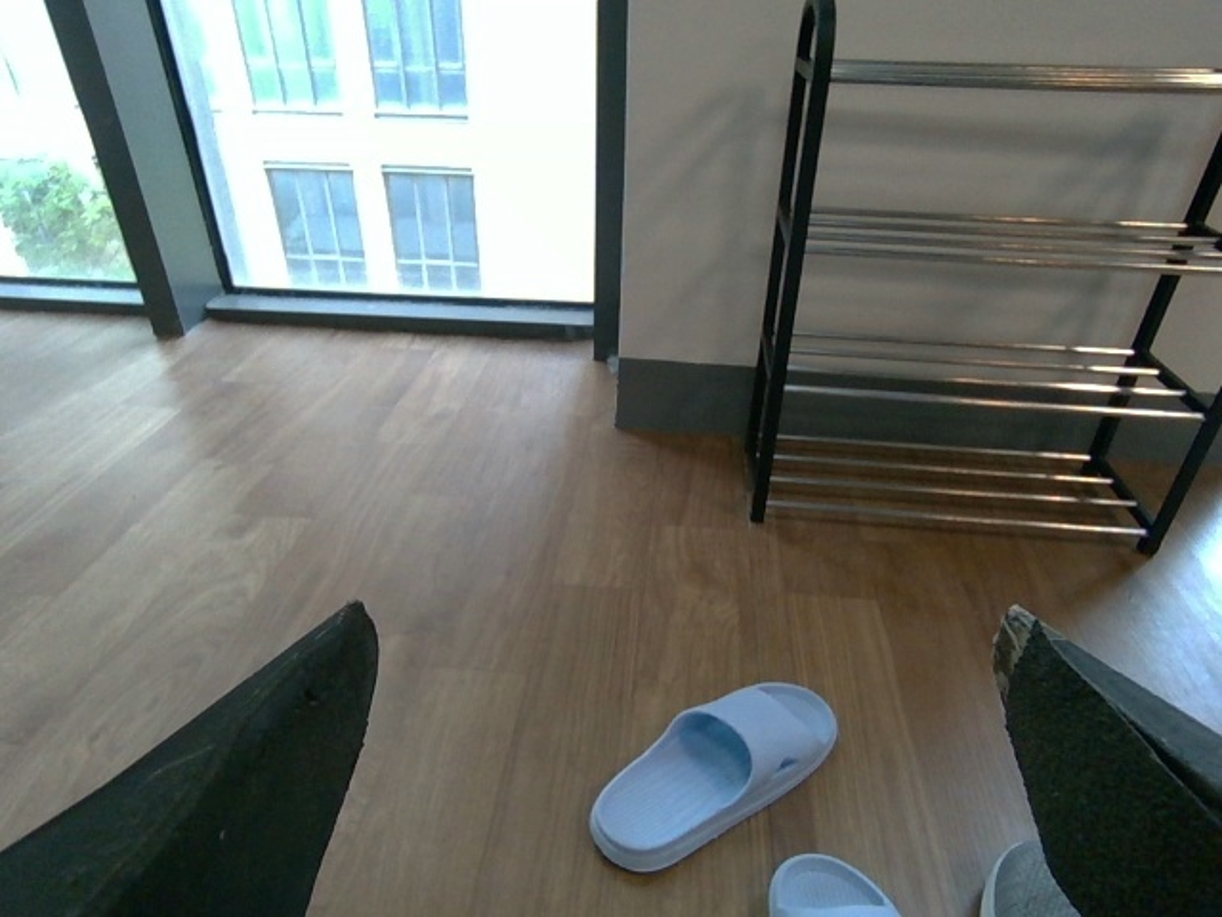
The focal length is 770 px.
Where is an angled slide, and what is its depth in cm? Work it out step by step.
Location: (716, 774)
Opposite edges: (676, 718), (741, 819)
Span in pixels = √((741 - 676)² + (819 - 718)²) = 120 px
Actual span ≈ 9.7 cm
Depth = focal length × actual span / span in pixels = 770 × 9.7 / 120 = 62.2 cm
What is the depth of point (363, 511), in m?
0.992
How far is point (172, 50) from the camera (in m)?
1.390
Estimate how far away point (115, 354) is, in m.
1.425
